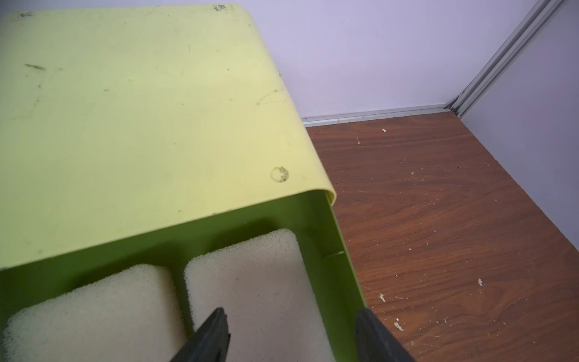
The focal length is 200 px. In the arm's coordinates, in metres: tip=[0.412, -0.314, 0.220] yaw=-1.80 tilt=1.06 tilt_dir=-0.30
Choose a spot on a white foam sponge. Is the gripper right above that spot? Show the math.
White foam sponge: pixel (250, 275)
Where the gripper would land: (284, 314)
Offset right in the image ~ -0.020 m
Offset up in the image ~ 0.018 m
Image right, in the arm's axes = (cos(yaw), sin(yaw)) = (cos(-1.80), sin(-1.80)) = (-0.227, -0.974)
Image up, in the arm's axes = (-sin(yaw), cos(yaw)) = (0.974, -0.227)
Move = offset right * image right + offset up * image up = -0.020 * (-0.227, -0.974) + 0.018 * (0.974, -0.227) = (0.022, 0.015) m
New position = tip + move = (0.412, -0.314) + (0.022, 0.015) = (0.434, -0.299) m
Length of the move = sqrt(0.022**2 + 0.015**2) = 0.027 m
Lined up (within 0.02 m)? 0.027 >= 0.02, so no
